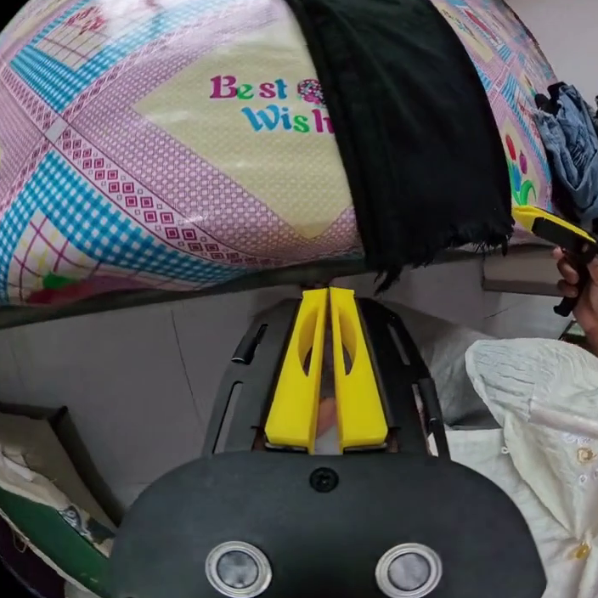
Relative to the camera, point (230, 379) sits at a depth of 8 centimeters.
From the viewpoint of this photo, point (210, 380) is 89 centimeters away.
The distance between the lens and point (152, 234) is 13 centimeters.
